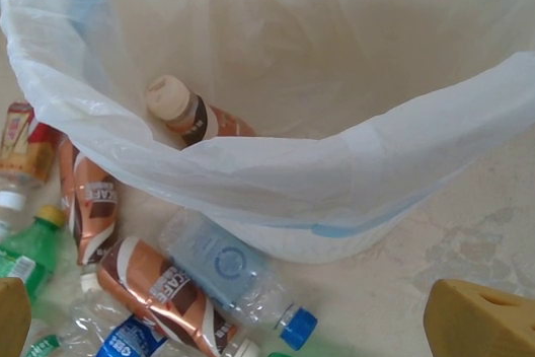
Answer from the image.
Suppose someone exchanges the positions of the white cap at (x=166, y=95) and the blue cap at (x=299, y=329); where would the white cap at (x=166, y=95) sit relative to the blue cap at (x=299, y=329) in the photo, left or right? right
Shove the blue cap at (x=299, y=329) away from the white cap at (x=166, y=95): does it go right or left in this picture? right
